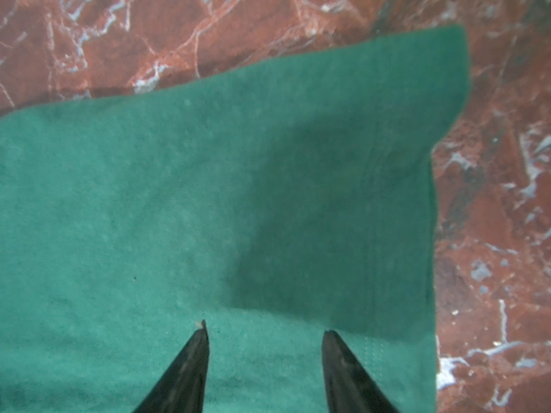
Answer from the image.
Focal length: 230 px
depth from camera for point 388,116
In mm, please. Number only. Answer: 92
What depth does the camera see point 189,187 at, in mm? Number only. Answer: 99
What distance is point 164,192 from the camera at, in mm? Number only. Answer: 99
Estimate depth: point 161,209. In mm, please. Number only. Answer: 100
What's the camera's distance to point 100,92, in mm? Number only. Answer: 98
